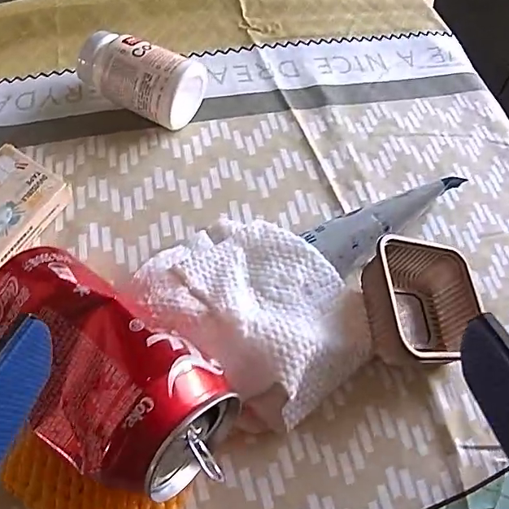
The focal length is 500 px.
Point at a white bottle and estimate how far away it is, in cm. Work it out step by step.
Pixel: (142, 79)
Edge pixels: (129, 110), (154, 43)
Span in the image = sqrt((154 - 129)**2 + (110 - 43)**2) = 72 px
Real span ~ 4.6 cm
Distance = focal length * real span / span in the image = 500 * 4.6 / 72 = 31.9 cm
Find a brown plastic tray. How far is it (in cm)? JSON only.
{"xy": [422, 299], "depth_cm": 27.3}
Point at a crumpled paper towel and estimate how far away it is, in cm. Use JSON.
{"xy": [259, 299], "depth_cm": 23.6}
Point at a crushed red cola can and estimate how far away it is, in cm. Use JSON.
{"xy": [105, 365], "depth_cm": 16.6}
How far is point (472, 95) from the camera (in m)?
0.397
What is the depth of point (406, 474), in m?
0.212
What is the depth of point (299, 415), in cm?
21.6
